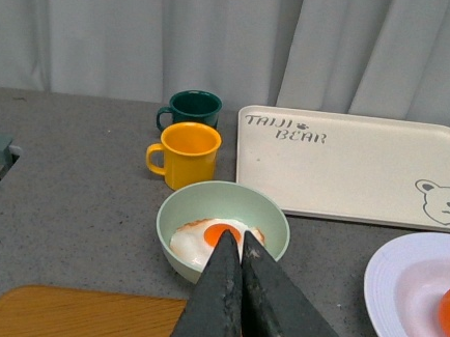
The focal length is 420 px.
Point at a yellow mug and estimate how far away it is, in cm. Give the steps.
Pixel: (190, 144)
Edges: (148, 147), (215, 162)
Size in the image = sqrt((215 - 148)^2 + (162 - 147)^2) = 69 px
Real size: about 8.7 cm
Depth = focal length * real size / size in the image = 420 * 8.7 / 69 = 53.0 cm
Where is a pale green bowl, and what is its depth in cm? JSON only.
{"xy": [204, 199], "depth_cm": 47.4}
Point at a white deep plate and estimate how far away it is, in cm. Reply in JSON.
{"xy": [416, 267], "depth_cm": 43.3}
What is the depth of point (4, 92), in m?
0.762
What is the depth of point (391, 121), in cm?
71.7
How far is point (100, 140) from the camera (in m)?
0.643
